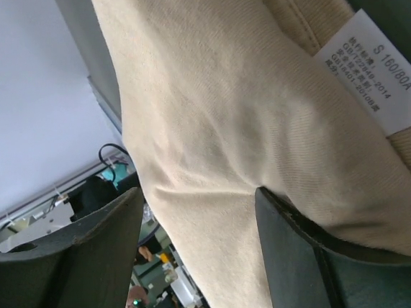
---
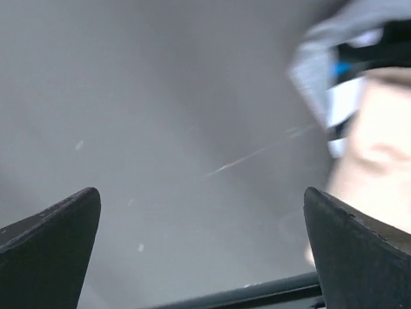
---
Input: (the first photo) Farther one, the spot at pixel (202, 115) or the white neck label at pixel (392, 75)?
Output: The spot at pixel (202, 115)
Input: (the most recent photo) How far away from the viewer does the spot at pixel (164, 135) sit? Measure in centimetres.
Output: 41.5 cm
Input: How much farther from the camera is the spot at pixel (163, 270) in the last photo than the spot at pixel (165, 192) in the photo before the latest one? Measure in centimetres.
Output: 34.0 cm
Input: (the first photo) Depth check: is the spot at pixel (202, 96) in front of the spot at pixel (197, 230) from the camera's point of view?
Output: Yes
